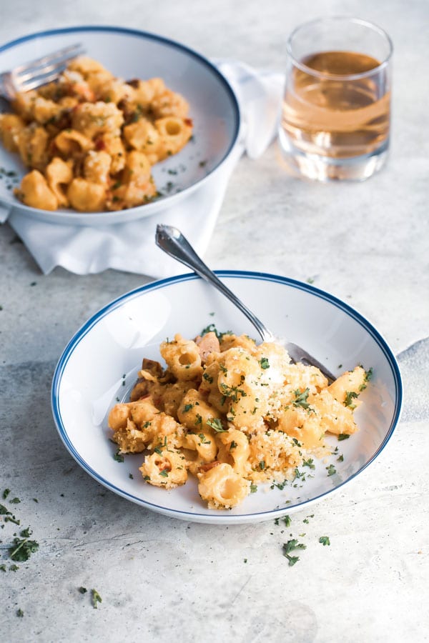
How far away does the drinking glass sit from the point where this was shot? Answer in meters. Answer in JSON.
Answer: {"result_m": 0.97}
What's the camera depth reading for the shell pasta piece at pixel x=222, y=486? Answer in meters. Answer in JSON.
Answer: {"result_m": 0.73}
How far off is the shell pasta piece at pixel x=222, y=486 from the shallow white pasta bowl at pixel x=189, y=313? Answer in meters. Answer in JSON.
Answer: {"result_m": 0.16}
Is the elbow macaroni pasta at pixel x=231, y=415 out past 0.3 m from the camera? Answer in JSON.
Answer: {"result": true}
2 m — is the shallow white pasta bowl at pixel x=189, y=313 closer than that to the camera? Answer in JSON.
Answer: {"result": true}
